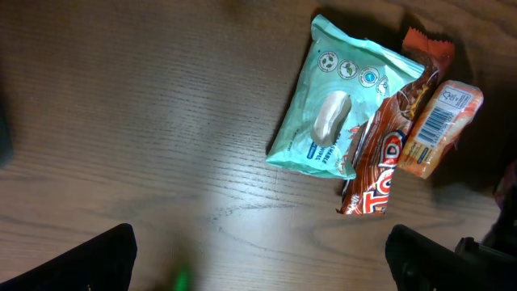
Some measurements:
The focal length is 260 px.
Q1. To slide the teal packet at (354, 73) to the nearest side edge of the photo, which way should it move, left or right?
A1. right

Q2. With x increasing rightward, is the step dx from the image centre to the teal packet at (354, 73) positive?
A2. yes

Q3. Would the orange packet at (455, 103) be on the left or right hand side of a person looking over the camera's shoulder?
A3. right

